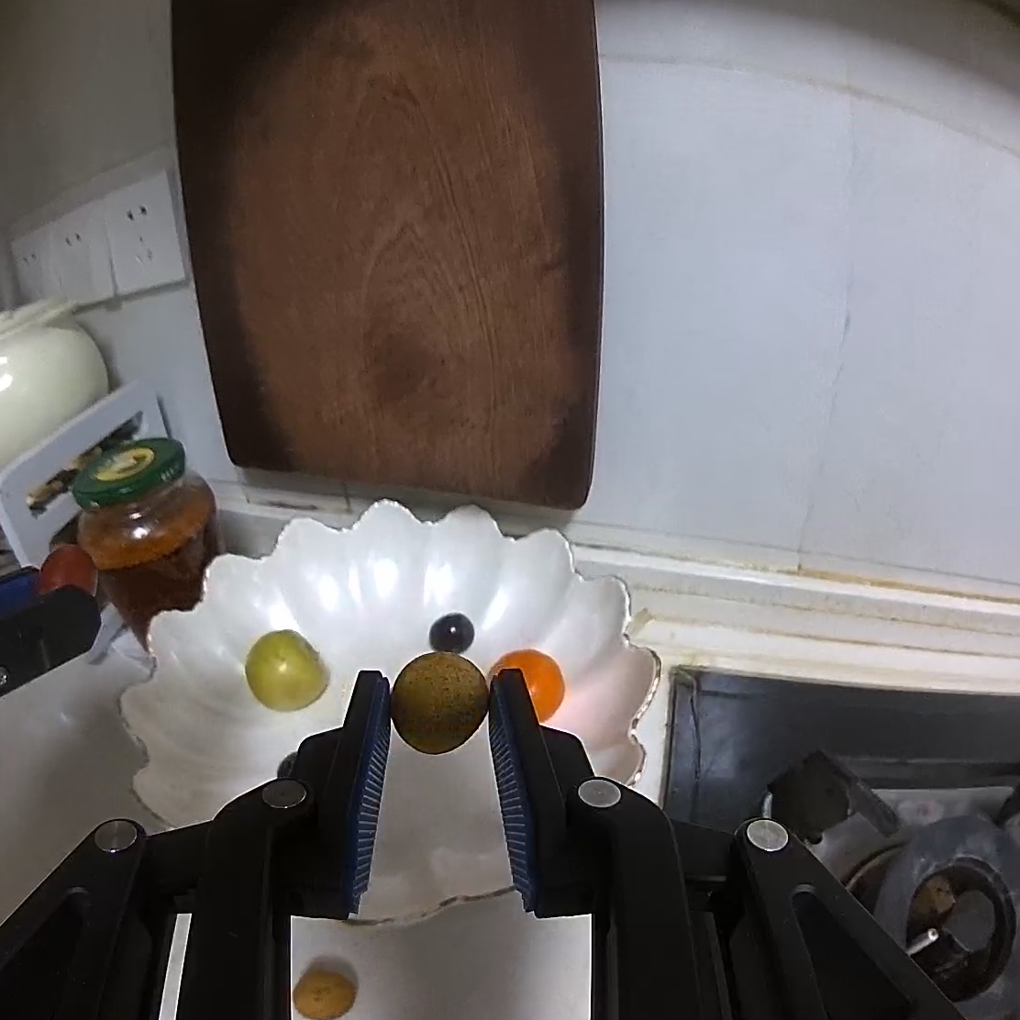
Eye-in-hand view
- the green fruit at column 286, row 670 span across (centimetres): 5.0
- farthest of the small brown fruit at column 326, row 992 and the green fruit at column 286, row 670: green fruit
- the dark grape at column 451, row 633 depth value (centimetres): 35.2
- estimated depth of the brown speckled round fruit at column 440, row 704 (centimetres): 11.8
